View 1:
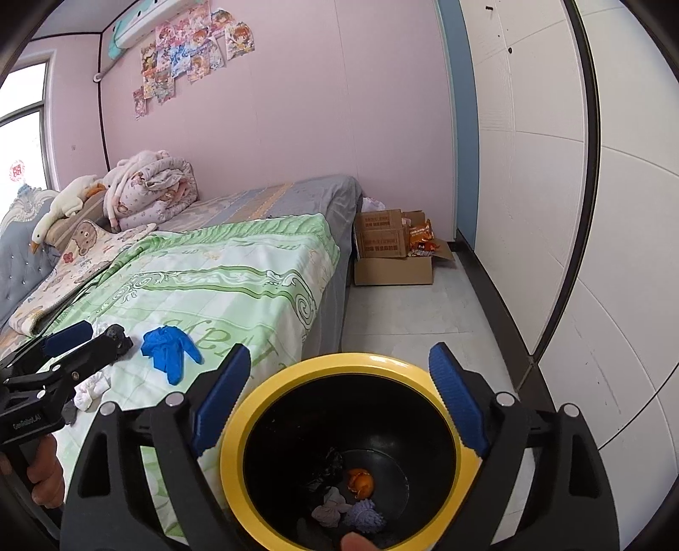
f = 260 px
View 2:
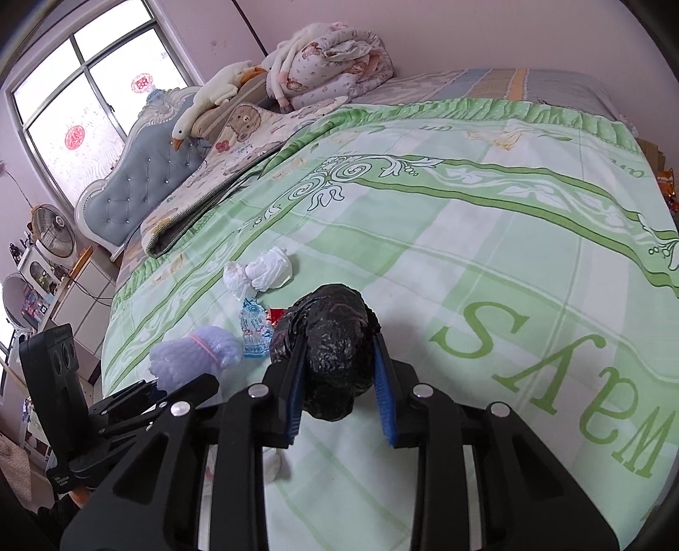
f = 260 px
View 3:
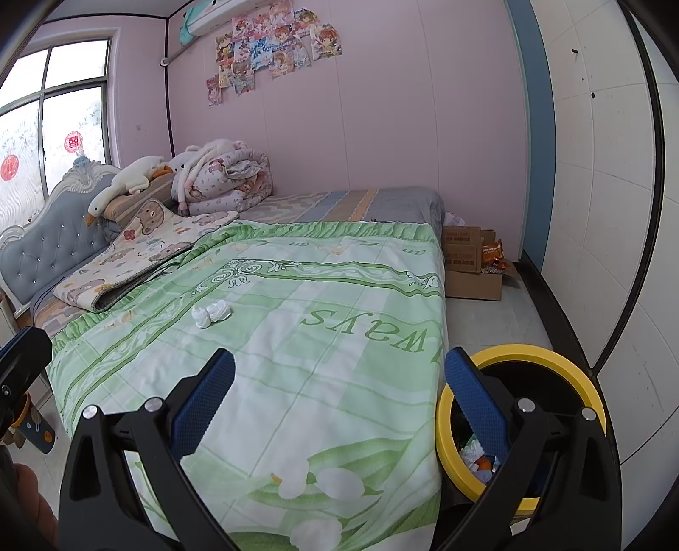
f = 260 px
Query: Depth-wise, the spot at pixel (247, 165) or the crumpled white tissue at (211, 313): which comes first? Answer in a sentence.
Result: The spot at pixel (247, 165) and the crumpled white tissue at (211, 313) differ in depth, and the closer of them is the crumpled white tissue at (211, 313).
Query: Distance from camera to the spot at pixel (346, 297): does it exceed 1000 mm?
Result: no
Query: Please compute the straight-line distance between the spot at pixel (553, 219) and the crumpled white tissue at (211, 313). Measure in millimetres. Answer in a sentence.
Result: The Euclidean distance from the spot at pixel (553, 219) to the crumpled white tissue at (211, 313) measures 1473 mm.
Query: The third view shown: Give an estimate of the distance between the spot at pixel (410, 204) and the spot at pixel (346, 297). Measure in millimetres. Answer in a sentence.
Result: The actual distance between the spot at pixel (410, 204) and the spot at pixel (346, 297) is close to 817 mm.
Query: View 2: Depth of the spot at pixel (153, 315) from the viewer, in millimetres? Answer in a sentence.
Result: The distance between the lens and the spot at pixel (153, 315) is 367 mm.
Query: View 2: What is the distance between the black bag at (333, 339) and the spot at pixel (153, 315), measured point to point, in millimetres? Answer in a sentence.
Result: The spot at pixel (153, 315) lies at a distance from the black bag at (333, 339) of about 422 mm.
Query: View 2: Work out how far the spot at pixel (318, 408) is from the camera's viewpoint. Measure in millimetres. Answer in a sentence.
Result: The estimated depth of the spot at pixel (318, 408) from the camera is 102 mm.
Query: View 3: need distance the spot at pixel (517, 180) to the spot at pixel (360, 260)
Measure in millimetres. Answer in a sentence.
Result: The straight-line distance between the spot at pixel (517, 180) and the spot at pixel (360, 260) is 1378 mm.
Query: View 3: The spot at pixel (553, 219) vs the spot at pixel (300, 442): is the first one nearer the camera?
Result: no
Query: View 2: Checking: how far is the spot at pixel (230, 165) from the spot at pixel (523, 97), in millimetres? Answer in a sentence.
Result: The distance of the spot at pixel (230, 165) from the spot at pixel (523, 97) is about 951 mm.
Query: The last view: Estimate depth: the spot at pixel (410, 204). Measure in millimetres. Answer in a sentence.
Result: The camera depth at the spot at pixel (410, 204) is 1170 mm.
